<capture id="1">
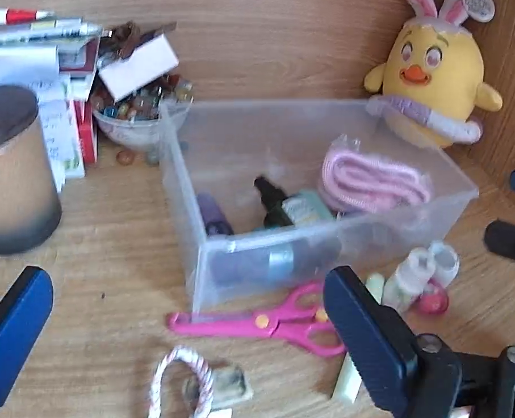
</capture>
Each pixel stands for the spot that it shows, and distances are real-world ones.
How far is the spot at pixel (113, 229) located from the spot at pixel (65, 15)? 237 mm
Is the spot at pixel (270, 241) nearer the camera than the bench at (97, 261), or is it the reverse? the spot at pixel (270, 241)
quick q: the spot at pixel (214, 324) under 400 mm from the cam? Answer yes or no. yes
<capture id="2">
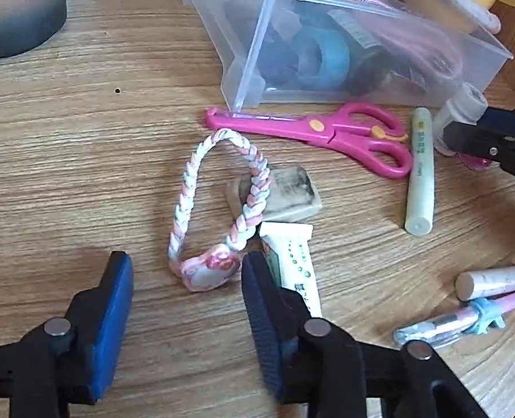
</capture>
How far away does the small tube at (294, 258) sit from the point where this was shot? 135 mm
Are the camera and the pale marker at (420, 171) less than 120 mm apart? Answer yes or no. no
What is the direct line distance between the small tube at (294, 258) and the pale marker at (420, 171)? 106 mm
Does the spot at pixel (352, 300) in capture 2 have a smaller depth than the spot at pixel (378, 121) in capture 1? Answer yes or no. yes
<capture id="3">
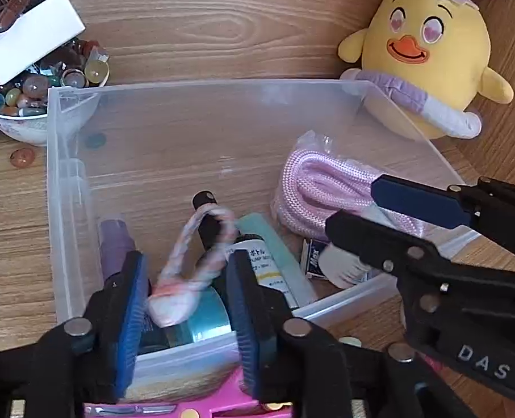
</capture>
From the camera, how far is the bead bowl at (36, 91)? 188 mm
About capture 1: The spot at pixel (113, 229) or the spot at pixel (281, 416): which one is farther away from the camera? the spot at pixel (113, 229)
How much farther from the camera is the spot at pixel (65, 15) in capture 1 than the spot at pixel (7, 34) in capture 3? 126 mm
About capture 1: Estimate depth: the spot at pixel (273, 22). 388 mm
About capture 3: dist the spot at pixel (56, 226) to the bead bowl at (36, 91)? 130 mm
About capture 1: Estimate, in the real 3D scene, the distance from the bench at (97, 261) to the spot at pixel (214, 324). 104 mm
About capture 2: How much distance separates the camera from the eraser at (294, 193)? 155 mm
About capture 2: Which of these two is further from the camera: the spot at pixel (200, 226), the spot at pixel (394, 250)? the spot at pixel (394, 250)
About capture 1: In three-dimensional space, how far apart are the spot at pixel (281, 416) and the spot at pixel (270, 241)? 113 mm
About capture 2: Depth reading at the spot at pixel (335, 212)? 172 mm
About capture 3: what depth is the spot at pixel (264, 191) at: 270 mm
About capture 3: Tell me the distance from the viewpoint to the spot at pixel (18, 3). 149 mm
